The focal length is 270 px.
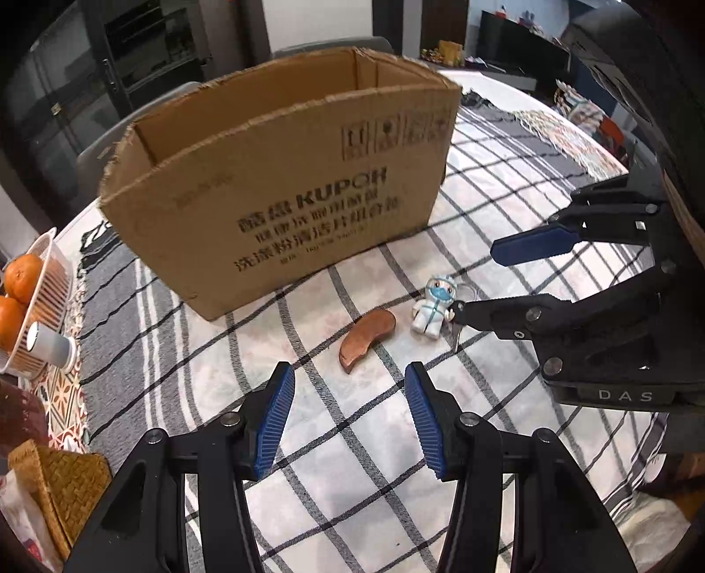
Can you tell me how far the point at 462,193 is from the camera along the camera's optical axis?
28.2cm

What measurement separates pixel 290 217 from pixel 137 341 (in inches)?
8.12

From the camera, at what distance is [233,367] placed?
20.0 cm

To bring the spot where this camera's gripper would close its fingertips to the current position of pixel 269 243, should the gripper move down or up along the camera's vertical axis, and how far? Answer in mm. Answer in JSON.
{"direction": "up", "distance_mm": 73}

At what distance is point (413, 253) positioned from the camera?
24.4 centimetres

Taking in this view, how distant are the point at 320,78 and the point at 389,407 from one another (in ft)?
0.998

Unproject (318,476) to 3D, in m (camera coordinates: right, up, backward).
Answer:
(-0.022, -0.124, -0.161)

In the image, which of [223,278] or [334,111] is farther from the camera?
[223,278]

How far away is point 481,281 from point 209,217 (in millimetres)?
222

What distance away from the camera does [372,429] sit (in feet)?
0.578

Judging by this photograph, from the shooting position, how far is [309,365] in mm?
200

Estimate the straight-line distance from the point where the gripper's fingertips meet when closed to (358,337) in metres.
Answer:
0.067

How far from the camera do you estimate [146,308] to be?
0.229 metres

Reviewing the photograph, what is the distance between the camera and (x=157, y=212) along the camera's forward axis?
11.0 cm

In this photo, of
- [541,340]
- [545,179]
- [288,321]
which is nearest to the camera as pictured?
[541,340]

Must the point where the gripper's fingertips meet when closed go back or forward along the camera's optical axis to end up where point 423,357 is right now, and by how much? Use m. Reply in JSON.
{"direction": "forward", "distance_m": 0.069}

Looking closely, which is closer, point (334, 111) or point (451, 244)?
point (334, 111)

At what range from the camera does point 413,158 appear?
167 millimetres

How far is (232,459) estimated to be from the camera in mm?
59

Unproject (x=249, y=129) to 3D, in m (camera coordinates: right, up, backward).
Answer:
(-0.047, 0.079, -0.102)

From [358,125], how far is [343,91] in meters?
0.159

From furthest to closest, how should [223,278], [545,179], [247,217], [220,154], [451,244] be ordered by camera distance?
[545,179]
[451,244]
[223,278]
[247,217]
[220,154]

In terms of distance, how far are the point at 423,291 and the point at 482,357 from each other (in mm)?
75

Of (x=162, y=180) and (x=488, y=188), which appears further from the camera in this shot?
(x=488, y=188)

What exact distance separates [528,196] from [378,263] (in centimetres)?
24.0

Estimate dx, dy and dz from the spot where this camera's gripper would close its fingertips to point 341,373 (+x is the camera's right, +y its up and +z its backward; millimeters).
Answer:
(-6, -20, -66)

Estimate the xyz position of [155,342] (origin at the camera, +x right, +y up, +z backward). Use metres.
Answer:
(-0.187, -0.041, -0.211)
